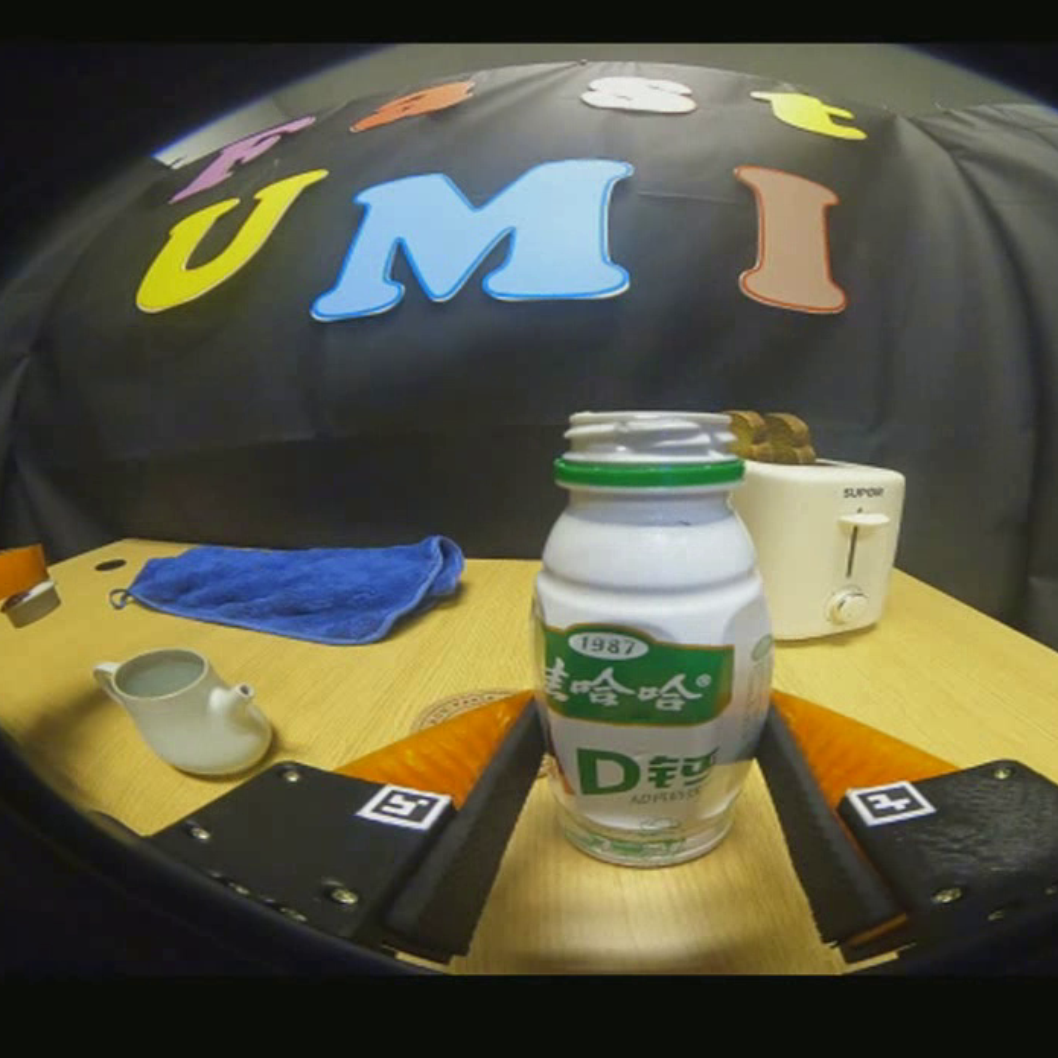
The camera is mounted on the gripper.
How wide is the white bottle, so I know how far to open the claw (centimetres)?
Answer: 5.4
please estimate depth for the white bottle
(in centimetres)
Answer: 9.9
